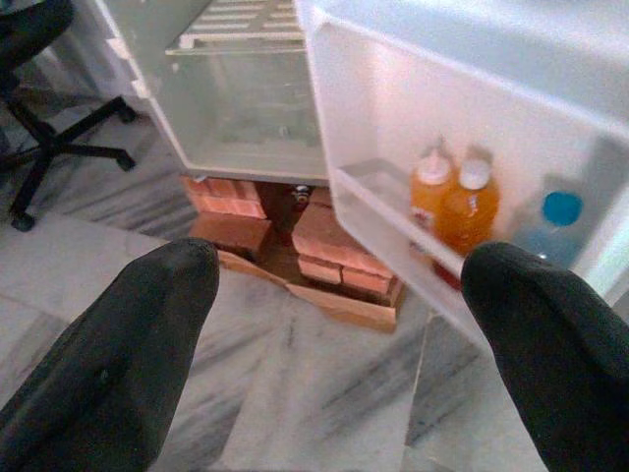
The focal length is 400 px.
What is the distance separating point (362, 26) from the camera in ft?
1.27

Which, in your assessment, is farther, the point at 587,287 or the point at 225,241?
the point at 225,241

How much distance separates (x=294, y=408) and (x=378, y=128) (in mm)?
559

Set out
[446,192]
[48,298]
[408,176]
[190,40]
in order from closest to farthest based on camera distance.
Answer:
1. [446,192]
2. [408,176]
3. [190,40]
4. [48,298]

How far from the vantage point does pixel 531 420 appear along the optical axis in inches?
3.00

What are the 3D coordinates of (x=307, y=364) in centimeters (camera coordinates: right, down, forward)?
(-2.4, 26.8, 84.1)

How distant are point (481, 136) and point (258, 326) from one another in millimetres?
645

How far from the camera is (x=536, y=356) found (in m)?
0.07

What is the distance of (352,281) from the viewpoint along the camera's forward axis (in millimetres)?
835

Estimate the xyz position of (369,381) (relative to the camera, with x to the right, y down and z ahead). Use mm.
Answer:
(101, 288, 800)

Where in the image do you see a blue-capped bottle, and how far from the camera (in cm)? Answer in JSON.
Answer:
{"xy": [550, 229], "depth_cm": 41.7}

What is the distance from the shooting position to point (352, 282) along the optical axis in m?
0.84

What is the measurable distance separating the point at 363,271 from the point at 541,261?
718mm

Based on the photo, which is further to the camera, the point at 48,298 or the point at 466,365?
the point at 48,298

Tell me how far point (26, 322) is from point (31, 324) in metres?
0.02

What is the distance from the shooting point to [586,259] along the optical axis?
0.34 meters

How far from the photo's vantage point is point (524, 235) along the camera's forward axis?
454 millimetres

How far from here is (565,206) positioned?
1.223 ft
